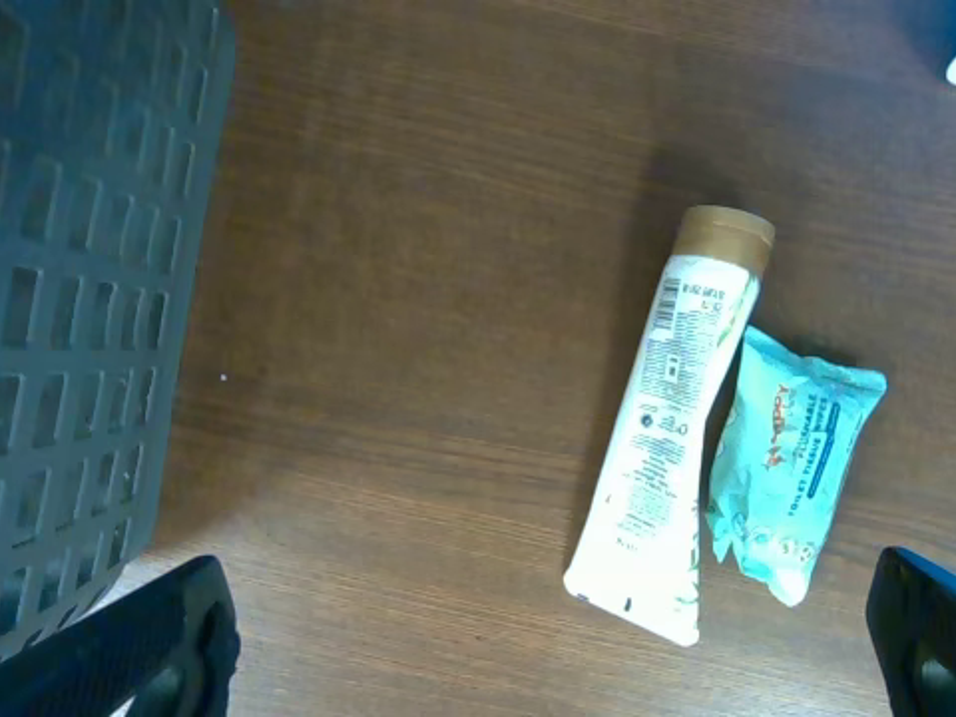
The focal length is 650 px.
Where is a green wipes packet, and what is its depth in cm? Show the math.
Pixel: (807, 399)
Edge pixels: (741, 570), (816, 360)
Span in pixels = sqrt((816 - 741)**2 + (570 - 360)**2) = 223 px
True span ~ 11.4 cm
Depth = focal length * true span / span in pixels = 650 * 11.4 / 223 = 33.2 cm
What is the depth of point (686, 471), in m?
0.311
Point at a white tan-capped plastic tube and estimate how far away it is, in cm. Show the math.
Pixel: (636, 560)
Edge pixels: (628, 620), (706, 207)
Span in pixels = sqrt((706 - 628)**2 + (620 - 207)**2) = 420 px
True span ~ 21.1 cm
Depth = focal length * true span / span in pixels = 650 * 21.1 / 420 = 32.7 cm
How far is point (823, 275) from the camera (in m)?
0.360
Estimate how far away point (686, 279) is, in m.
0.316
